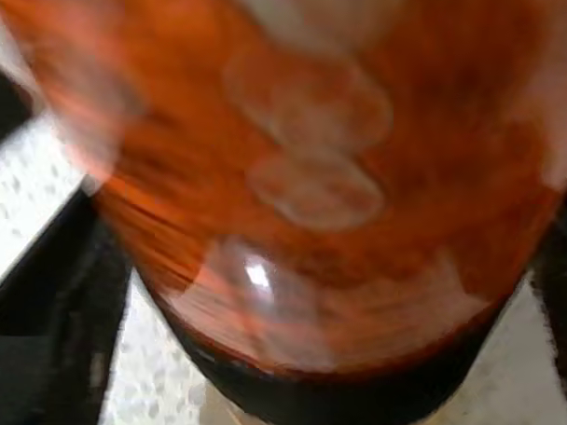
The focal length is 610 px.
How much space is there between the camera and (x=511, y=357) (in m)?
0.151

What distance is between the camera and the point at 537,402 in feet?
0.473

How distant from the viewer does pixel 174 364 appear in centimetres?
15.4

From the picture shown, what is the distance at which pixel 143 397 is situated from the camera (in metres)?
0.150
